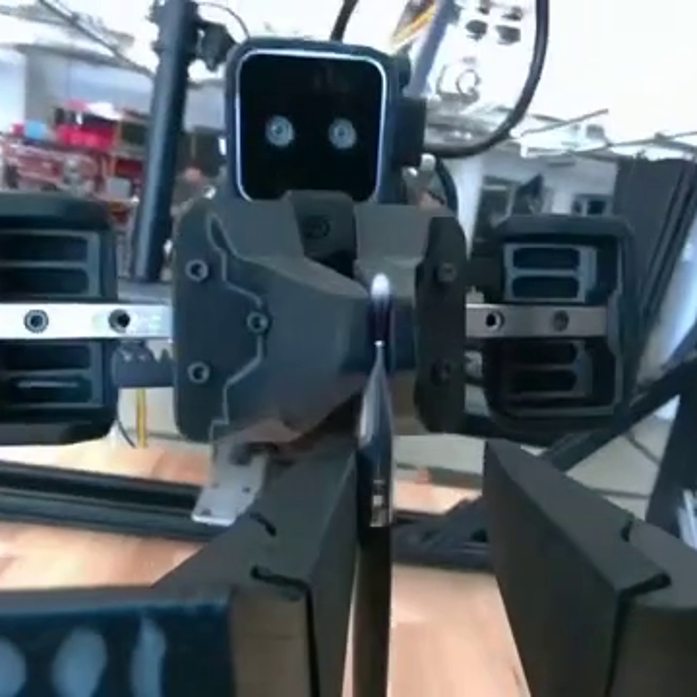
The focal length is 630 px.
Q: need to line up on the thin dark brush seen at [376, 455], how much each way
A: Left: 1 cm and up: 0 cm.
